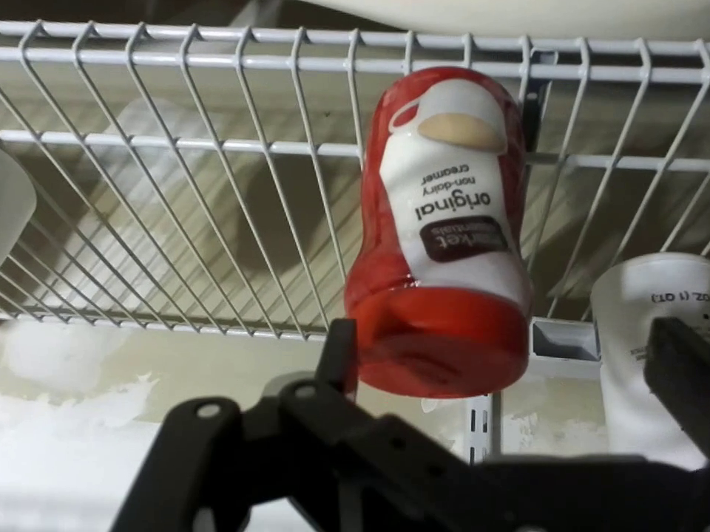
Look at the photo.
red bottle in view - Yep
